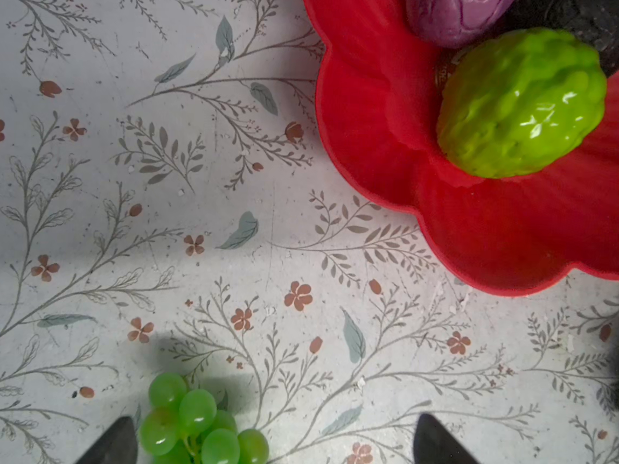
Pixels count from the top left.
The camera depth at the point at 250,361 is 0.21 m.
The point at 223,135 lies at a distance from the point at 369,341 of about 0.15 m.
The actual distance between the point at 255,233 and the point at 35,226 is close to 0.12 m.
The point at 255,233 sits 0.22 m from the camera.
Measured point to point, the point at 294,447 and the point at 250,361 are 0.05 m apart.
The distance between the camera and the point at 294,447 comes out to 0.21 m.
